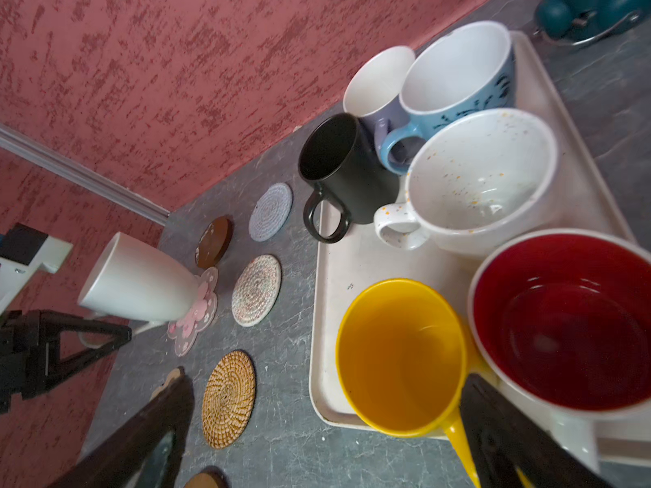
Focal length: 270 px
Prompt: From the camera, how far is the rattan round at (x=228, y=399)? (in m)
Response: 0.367 m.

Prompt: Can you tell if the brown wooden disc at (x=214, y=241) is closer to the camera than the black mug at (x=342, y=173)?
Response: No.

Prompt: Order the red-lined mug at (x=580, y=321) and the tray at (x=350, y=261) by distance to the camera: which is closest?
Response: The red-lined mug.

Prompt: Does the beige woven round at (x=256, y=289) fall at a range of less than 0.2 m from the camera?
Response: No.

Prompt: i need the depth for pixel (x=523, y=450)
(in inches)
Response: 2.6 in.

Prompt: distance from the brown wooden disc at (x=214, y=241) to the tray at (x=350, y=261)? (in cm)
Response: 34.1 cm.

